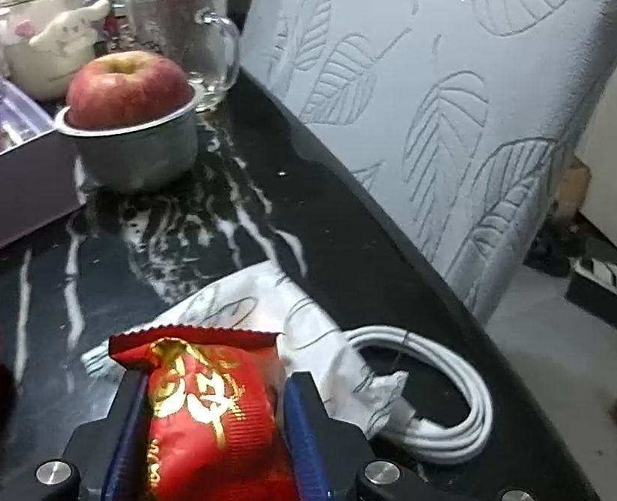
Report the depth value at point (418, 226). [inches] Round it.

about 15 in

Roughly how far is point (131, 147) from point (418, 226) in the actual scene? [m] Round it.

about 0.24 m

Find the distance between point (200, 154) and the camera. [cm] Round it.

about 32 cm

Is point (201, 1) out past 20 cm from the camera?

yes

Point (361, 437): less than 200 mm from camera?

yes

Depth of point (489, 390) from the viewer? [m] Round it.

about 0.19 m

